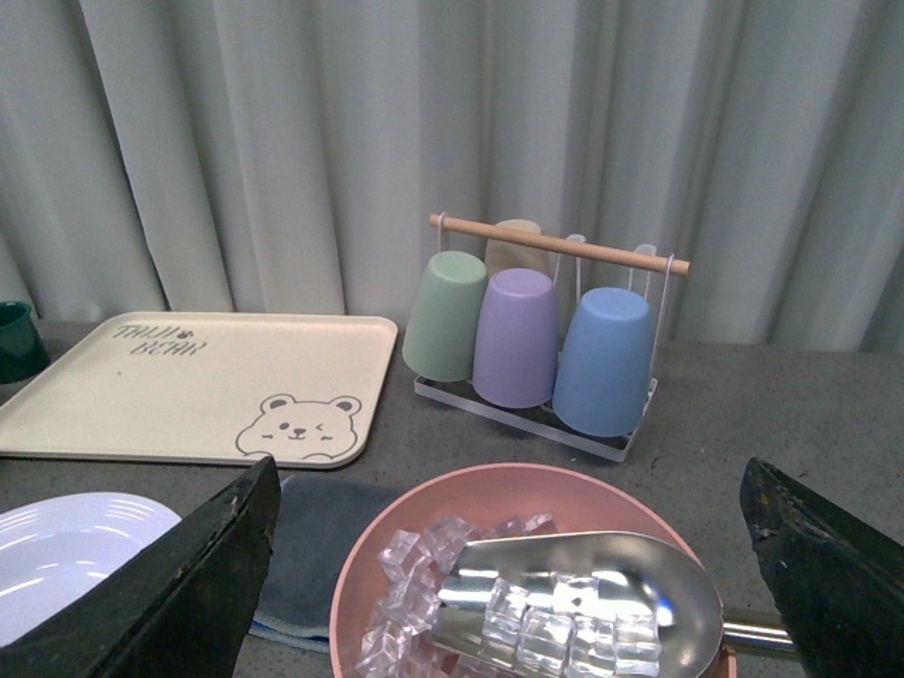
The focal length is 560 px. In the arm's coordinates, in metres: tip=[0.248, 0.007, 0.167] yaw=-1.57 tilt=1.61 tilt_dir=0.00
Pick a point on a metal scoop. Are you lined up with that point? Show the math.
Metal scoop: at (644, 575)
Where the gripper would land if lowered vertically: below the image
Gap right in the image ≈ 0.088 m
Gap up in the image ≈ 0.128 m
Image right, in the arm's axes = (cos(yaw), sin(yaw)) = (cos(-1.57), sin(-1.57)) = (0.001, -1.000)
Image up, in the arm's axes = (-sin(yaw), cos(yaw)) = (1.000, 0.001)
Move = gap right × image right + gap up × image up = 0.088 × (0.001, -1.000) + 0.128 × (1.000, 0.001) = (0.128, -0.088) m
New position = tip + move = (0.248, 0.007) + (0.128, -0.088) = (0.376, -0.081) m
Length of the move = √(0.128² + (-0.088)²) = 0.155 m
Lined up (within 0.02 m)? 0.155 ≥ 0.02, so no
